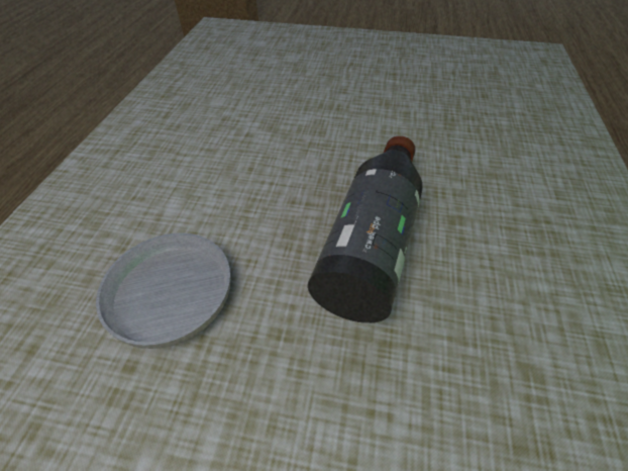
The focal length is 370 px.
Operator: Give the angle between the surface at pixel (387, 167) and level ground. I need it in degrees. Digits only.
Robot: 4
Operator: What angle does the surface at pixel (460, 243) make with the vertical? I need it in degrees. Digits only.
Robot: 90
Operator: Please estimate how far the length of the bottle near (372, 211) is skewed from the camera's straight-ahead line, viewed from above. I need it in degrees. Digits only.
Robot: 21
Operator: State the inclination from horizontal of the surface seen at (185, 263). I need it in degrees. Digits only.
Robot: 0
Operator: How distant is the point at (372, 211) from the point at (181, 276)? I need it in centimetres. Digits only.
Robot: 17
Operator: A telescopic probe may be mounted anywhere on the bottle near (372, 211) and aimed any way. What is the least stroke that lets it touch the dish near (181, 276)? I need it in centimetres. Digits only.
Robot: 6
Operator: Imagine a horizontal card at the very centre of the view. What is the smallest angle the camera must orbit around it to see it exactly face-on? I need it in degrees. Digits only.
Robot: 39
